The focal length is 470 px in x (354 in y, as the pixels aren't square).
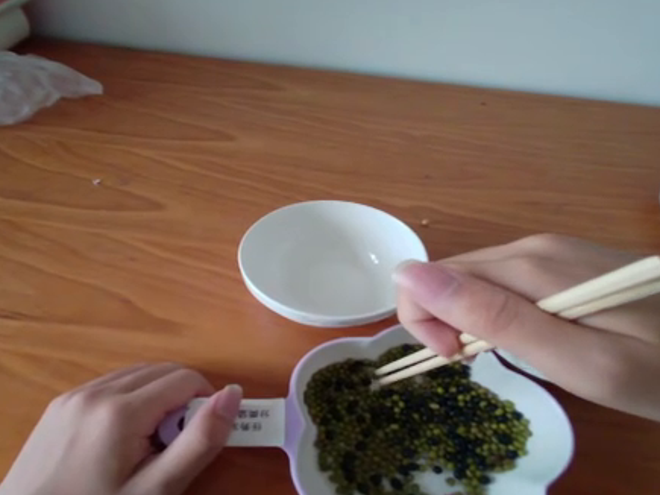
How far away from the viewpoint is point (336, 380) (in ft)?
0.933

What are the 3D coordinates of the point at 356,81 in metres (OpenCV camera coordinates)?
(0.028, -0.256, 0.552)

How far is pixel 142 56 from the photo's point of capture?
1.856 feet

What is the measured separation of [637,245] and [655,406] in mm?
304

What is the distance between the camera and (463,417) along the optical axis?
27.7cm

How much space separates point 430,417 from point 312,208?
182 millimetres

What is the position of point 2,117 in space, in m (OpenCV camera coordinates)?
(-0.318, -0.168, 0.430)

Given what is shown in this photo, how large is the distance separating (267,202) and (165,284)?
0.128 metres

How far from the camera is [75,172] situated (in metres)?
0.403

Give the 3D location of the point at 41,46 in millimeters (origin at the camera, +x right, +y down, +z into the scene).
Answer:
(-366, -338, 565)

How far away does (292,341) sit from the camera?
31.1cm

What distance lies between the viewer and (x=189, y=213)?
14.97 inches

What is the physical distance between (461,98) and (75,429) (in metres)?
0.533

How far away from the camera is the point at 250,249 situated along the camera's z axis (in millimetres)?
313

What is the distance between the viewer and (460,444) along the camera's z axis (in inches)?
10.55

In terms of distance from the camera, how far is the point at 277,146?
44.9 cm
